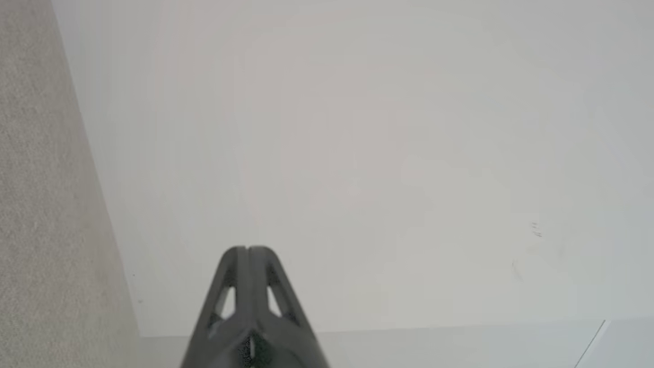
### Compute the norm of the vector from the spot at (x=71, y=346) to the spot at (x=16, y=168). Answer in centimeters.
It comes to 15.8 cm.

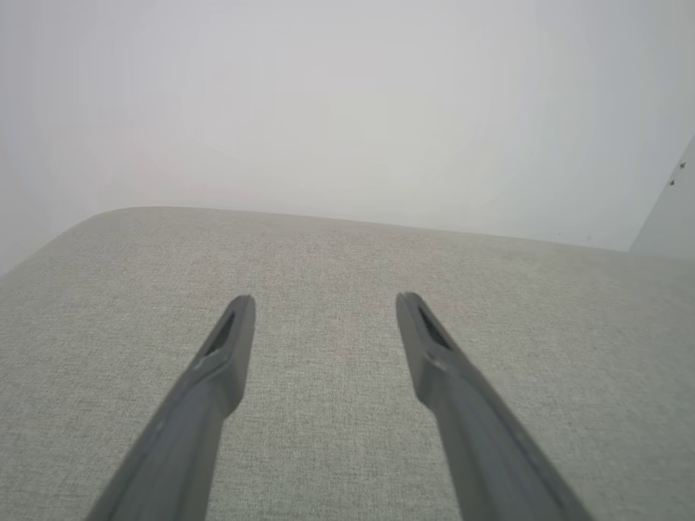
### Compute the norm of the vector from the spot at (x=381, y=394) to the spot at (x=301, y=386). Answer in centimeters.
It comes to 5.7 cm.

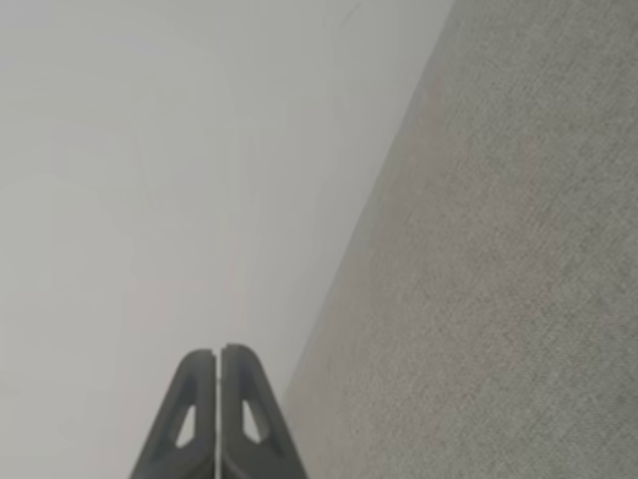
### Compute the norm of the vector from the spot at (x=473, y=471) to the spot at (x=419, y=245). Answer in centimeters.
It comes to 12.5 cm.

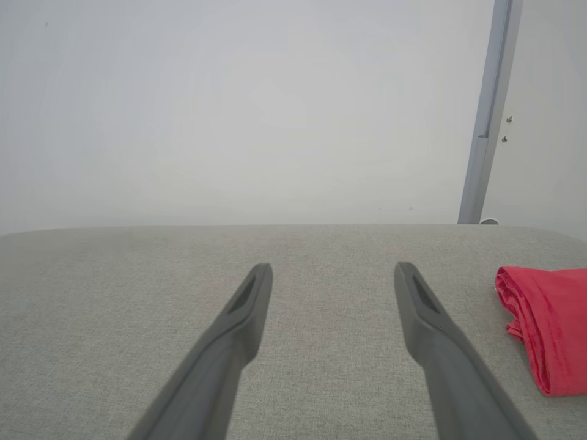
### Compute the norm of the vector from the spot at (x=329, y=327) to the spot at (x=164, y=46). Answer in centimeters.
It comes to 55.6 cm.

